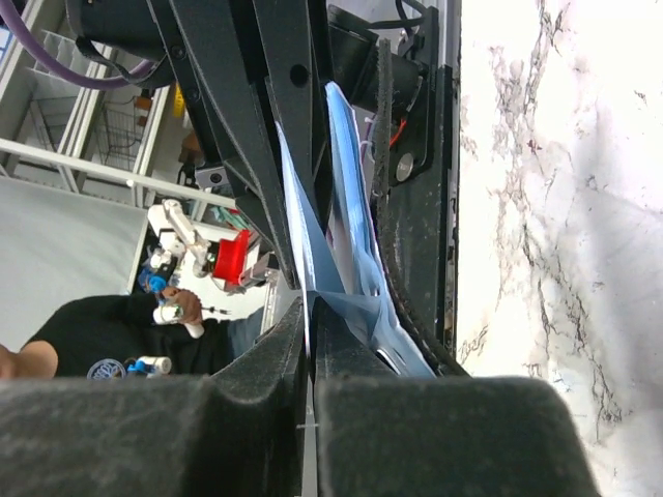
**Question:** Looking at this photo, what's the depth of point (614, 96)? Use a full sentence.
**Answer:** From the lens, point (614, 96) is about 22.7 cm away.

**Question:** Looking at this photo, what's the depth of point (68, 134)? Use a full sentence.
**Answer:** From the lens, point (68, 134) is about 188.1 cm away.

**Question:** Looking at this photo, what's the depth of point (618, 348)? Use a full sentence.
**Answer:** From the lens, point (618, 348) is about 19.6 cm away.

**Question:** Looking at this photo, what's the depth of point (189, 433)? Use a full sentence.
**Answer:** From the lens, point (189, 433) is about 3.9 cm away.

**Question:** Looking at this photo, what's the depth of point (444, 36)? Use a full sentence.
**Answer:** From the lens, point (444, 36) is about 41.6 cm away.

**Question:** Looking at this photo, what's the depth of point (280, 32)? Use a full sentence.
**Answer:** From the lens, point (280, 32) is about 15.3 cm away.

